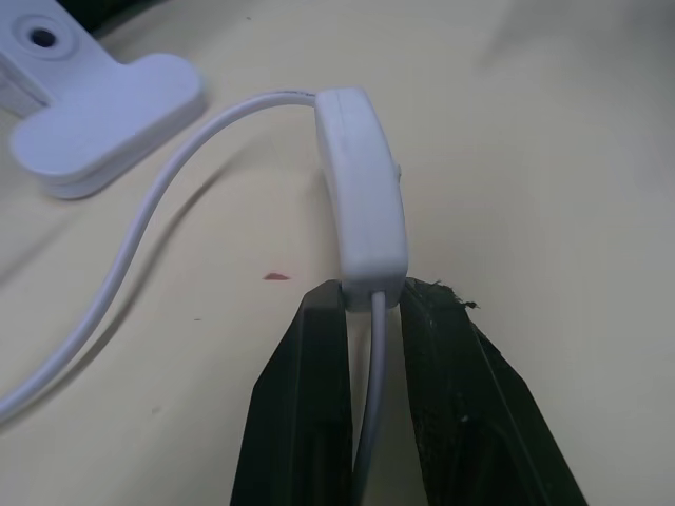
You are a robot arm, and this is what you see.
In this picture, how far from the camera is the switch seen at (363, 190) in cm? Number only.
9.0
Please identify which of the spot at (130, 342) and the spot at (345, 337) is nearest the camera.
spot at (345, 337)
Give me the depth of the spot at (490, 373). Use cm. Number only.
6.6
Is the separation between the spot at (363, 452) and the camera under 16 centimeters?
Yes.
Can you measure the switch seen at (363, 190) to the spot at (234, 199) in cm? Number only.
6.7
